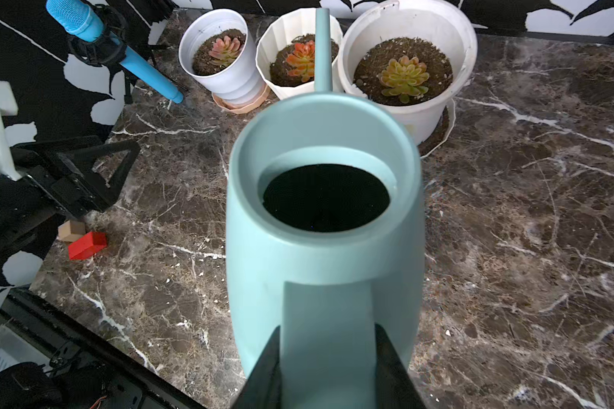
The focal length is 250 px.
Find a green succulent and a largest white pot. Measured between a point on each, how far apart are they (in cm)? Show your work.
Green succulent: at (403, 75), depth ≈ 34.4 cm
Largest white pot: at (467, 39), depth ≈ 30.7 cm
Difference in the image plane ≈ 7.1 cm
Depth difference = 34.4 - 30.7 = 3.7 cm
Total distance = √(difference in the image plane² + depth difference²) = √(7.1² + 3.7²) = 8.0 cm
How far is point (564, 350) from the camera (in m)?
0.32
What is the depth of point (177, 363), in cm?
42.4
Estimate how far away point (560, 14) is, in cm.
42.4
